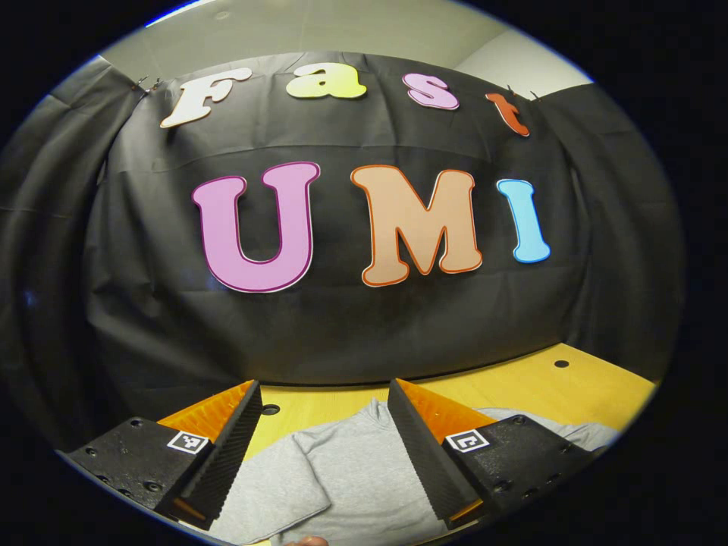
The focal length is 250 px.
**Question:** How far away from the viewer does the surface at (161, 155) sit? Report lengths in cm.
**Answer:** 41.9

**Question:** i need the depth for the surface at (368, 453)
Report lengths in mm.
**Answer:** 303

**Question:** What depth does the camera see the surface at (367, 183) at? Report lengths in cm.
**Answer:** 52.0

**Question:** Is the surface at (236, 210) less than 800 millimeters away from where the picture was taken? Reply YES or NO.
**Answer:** YES

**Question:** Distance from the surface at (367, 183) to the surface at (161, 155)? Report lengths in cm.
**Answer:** 58.4

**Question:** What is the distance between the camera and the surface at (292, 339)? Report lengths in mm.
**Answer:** 525

